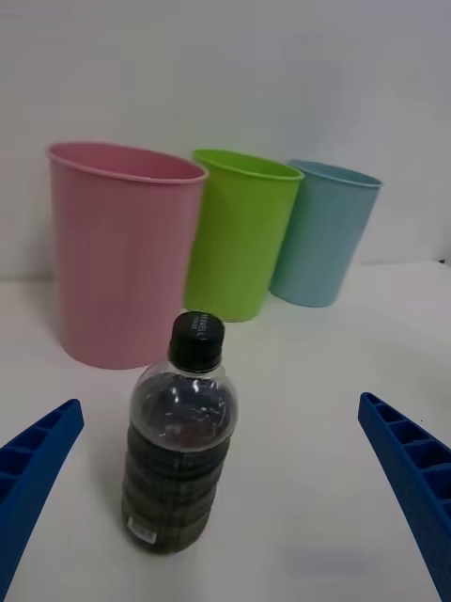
Estimate the upright bottle at x=178, y=442's real width, not how big it looks in the image. Answer: Best guess: 6.4 centimetres.
Please report the distance between the lens and the upright bottle at x=178, y=442. Answer: About 20.9 centimetres from the camera.
